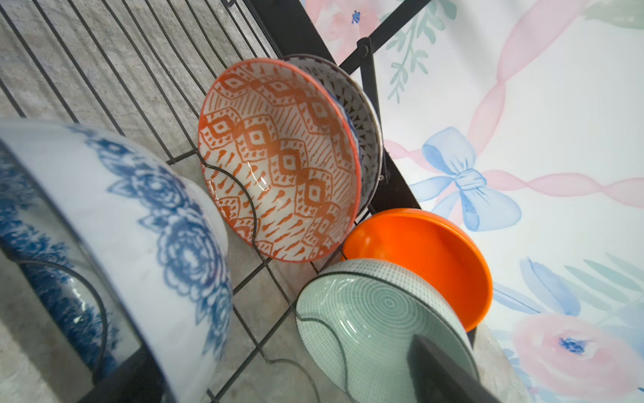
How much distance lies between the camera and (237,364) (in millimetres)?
170

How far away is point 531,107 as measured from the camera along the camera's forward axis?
29.5cm

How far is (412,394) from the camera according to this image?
0.178m

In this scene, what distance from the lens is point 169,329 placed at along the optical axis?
2.25 inches

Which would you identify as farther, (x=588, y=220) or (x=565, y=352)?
(x=565, y=352)

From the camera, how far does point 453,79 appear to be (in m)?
0.314

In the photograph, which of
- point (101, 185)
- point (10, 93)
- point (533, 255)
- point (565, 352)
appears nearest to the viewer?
point (101, 185)

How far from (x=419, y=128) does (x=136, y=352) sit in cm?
36.1

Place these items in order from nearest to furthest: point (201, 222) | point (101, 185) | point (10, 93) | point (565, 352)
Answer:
point (101, 185), point (201, 222), point (10, 93), point (565, 352)

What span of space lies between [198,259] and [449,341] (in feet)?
0.462

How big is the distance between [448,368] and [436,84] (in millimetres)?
315

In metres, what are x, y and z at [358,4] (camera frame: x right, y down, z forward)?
(0.041, -0.225, 0.322)

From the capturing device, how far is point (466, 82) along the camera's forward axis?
1.015ft

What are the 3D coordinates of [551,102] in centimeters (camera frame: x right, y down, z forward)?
(22.3, -9.1, 28.6)

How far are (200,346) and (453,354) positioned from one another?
0.456 ft

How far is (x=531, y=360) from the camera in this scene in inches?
16.70

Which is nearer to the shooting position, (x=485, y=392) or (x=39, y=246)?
(x=485, y=392)

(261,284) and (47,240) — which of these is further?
(261,284)

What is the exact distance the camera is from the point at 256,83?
0.151 meters

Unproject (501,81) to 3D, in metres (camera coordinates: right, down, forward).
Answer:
(0.184, -0.117, 0.296)

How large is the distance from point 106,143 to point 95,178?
15mm

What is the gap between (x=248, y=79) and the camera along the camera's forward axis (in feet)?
0.476
